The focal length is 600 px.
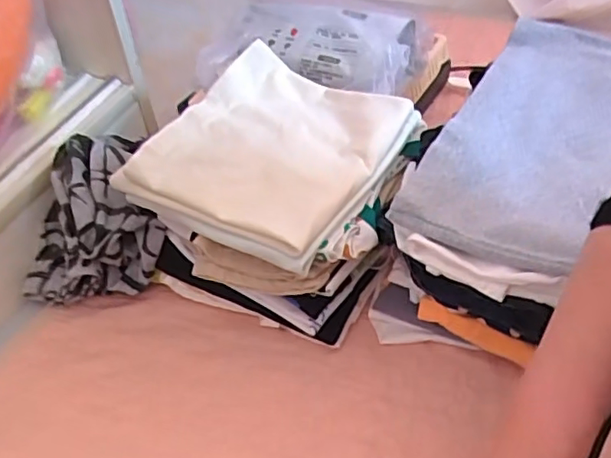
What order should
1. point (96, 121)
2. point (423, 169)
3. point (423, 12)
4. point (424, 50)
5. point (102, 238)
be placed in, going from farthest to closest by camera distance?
point (423, 12) > point (424, 50) > point (96, 121) > point (102, 238) > point (423, 169)

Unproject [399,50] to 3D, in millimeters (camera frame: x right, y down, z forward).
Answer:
(93, -177, 596)

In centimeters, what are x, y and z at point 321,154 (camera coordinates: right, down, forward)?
(1.4, -6.5, 52.4)

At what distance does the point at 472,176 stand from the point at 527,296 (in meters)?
0.111

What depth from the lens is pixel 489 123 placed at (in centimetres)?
52.9

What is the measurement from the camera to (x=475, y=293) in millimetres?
446

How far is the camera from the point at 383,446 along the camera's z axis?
468 millimetres

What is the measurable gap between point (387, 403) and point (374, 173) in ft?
0.631

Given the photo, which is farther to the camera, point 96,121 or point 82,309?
point 96,121

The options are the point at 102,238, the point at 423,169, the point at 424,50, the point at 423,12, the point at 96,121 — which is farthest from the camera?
the point at 423,12

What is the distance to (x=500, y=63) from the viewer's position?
0.587 metres

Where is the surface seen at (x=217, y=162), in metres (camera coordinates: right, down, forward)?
(-0.074, -0.056, 0.506)

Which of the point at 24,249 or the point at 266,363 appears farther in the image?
the point at 24,249

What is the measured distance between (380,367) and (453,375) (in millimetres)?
62

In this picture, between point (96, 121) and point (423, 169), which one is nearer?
point (423, 169)

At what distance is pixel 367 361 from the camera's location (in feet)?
1.712

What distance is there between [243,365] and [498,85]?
35.0 cm

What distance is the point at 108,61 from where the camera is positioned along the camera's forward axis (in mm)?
656

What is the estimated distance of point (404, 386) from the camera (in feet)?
1.653

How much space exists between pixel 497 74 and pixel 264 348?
34.1 cm

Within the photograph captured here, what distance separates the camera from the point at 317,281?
47.9 centimetres

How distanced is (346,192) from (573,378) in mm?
236

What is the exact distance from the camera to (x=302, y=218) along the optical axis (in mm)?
454
